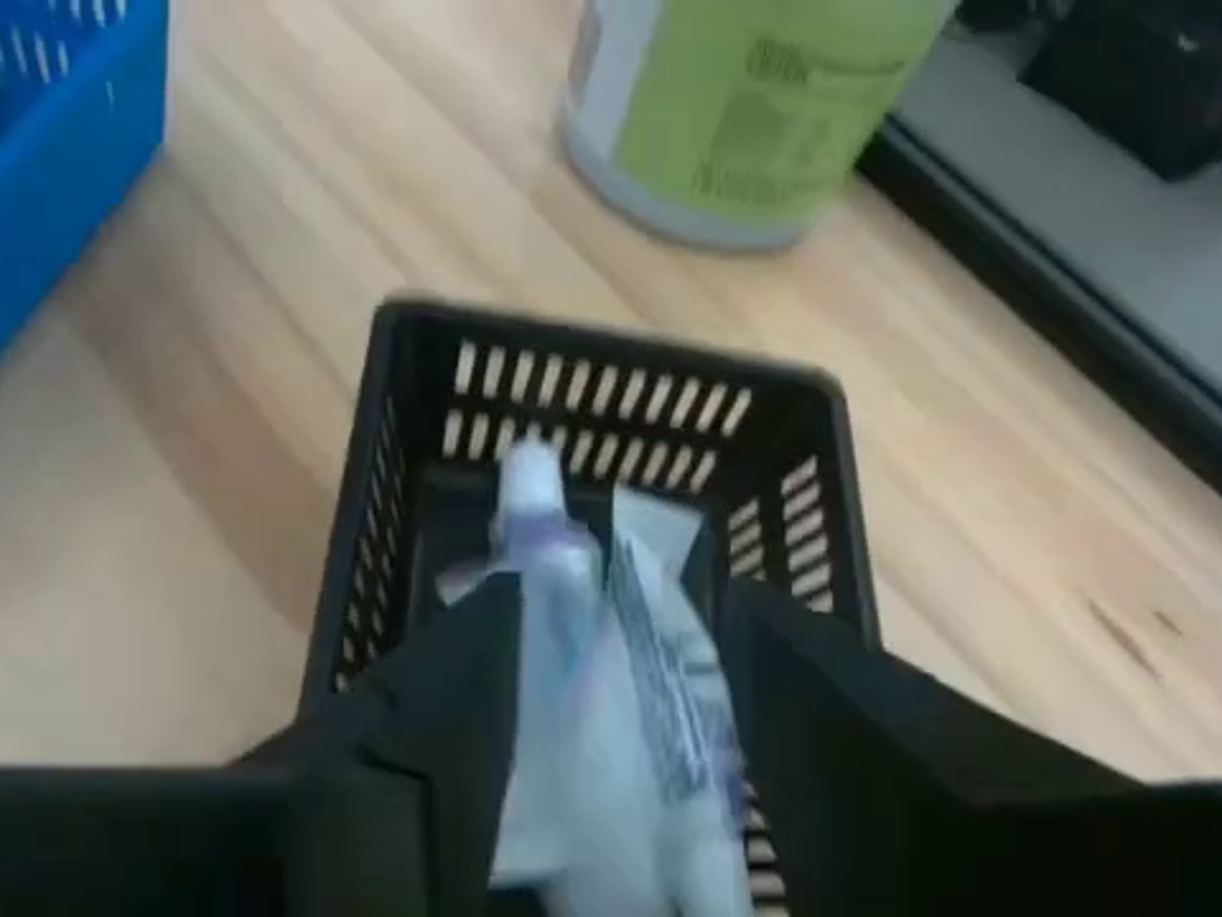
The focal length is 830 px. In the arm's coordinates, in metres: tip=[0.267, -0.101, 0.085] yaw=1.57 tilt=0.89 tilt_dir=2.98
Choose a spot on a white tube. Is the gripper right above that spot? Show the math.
White tube: pixel (594, 635)
Where the gripper would land: (537, 727)
Gap right in the image ≈ 0.012 m
Gap up in the image ≈ 0.020 m
Image right, in the arm's axes = (cos(yaw), sin(yaw)) = (cos(1.57), sin(1.57)) = (0.001, 1.000)
Image up, in the arm's axes = (-sin(yaw), cos(yaw)) = (-1.000, 0.001)
Move = gap right × image right + gap up × image up = 0.012 × (0.001, 1.000) + 0.020 × (-1.000, 0.001) = (-0.020, 0.012) m
Goal = tip + move = (0.267, -0.101) + (-0.020, 0.012) = (0.247, -0.089) m
Length of the move = √((-0.020)² + 0.012²) = 0.023 m
Lined up (within 0.02 m)? 0.023 ≥ 0.02, so no
